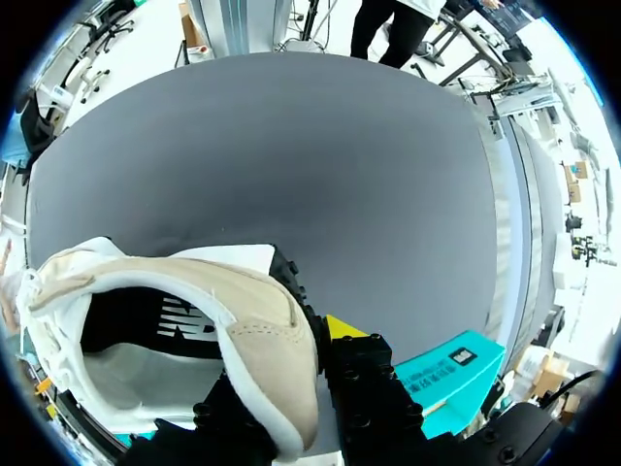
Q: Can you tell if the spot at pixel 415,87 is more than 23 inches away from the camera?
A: No.
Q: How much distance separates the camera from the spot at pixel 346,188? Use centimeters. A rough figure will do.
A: 31 centimeters.
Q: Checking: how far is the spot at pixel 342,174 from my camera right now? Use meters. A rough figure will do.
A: 0.31 meters.
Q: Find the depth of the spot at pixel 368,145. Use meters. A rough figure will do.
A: 0.31 meters.
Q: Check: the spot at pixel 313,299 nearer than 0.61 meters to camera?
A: Yes.
